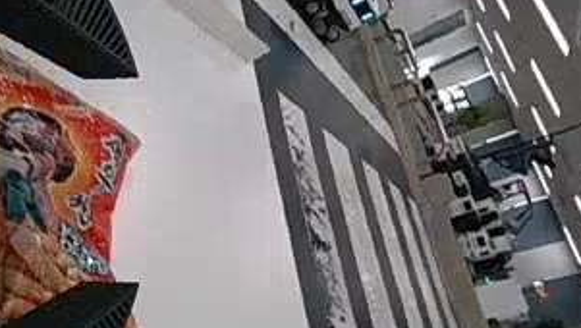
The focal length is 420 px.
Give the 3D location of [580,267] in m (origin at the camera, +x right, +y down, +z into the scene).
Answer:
(8.700, 3.115, 12.531)

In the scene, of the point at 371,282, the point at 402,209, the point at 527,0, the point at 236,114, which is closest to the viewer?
the point at 236,114

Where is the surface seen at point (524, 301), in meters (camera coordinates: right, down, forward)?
(4.356, 2.583, 7.755)

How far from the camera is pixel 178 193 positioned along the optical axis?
455mm

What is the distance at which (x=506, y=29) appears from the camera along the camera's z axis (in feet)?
30.851

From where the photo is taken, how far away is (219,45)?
0.689m

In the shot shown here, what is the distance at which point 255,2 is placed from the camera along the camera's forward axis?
329.9 centimetres

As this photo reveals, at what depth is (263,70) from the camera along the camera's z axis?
290.2 cm

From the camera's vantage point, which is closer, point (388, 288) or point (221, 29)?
point (221, 29)

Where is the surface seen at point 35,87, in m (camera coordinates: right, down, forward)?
(-0.178, -0.053, 0.291)

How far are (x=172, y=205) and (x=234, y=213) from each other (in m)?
0.110

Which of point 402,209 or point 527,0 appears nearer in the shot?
point 402,209

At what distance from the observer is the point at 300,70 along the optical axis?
3.659m

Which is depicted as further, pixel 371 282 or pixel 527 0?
pixel 527 0

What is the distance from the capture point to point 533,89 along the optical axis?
9.164m

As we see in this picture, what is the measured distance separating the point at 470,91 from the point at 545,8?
328.35 inches

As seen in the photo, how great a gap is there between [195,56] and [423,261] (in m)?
5.196

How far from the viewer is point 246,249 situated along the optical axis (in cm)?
52.8

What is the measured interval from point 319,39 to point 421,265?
297.4cm

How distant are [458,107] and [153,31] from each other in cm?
1511.2

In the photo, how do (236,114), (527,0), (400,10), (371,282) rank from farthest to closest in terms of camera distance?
(400,10)
(527,0)
(371,282)
(236,114)

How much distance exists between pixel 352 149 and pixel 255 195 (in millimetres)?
3683

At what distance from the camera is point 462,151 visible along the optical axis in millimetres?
9088
